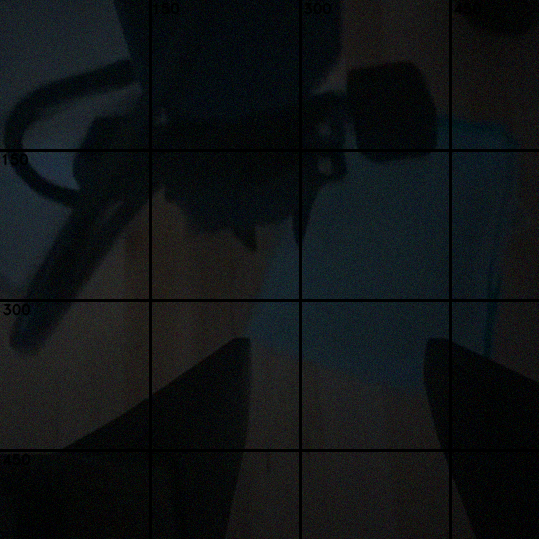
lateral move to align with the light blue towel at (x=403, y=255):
right: 7 cm
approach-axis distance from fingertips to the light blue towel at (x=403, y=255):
24 cm
